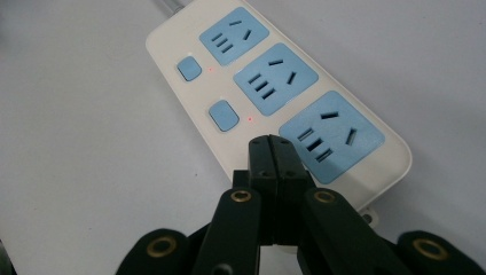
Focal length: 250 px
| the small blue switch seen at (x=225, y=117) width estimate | 1.1 cm. |
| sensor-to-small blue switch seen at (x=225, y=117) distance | 13.0 cm. |
